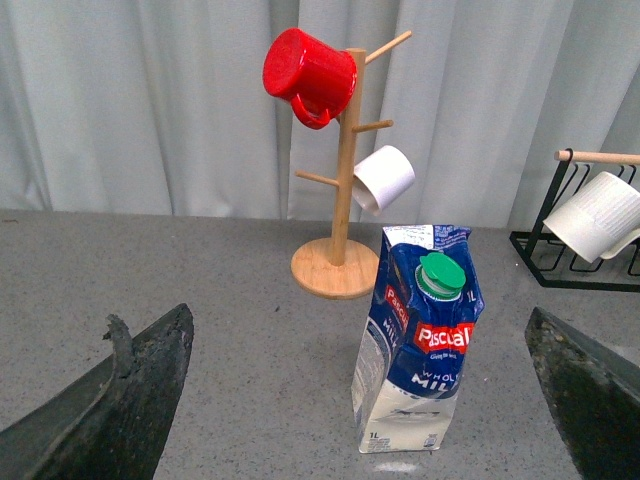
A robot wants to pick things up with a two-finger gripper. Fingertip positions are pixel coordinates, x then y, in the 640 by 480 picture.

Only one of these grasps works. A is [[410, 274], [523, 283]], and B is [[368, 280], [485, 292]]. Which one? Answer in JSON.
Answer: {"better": "B", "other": "finger_hits_object"}

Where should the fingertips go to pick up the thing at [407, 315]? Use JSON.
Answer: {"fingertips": [[366, 269], [492, 305]]}

